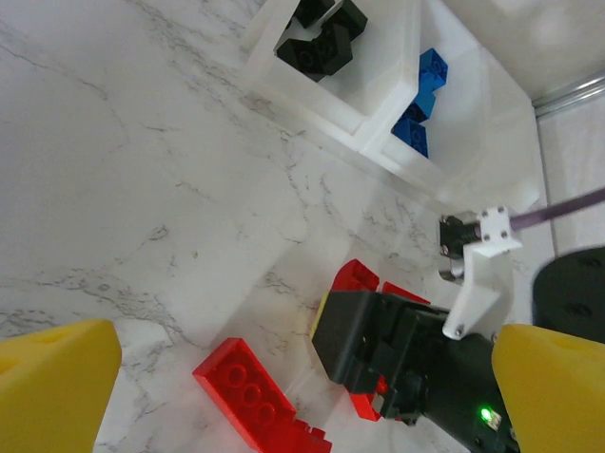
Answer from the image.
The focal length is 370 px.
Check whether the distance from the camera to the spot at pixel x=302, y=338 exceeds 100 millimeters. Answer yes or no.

Yes.

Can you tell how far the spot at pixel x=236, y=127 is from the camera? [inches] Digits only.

11.2

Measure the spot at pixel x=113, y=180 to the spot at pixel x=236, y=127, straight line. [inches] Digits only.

4.0

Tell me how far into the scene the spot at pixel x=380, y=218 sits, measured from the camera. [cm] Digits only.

36.6

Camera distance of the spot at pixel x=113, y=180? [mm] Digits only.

223

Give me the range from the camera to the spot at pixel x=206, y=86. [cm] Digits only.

27.7

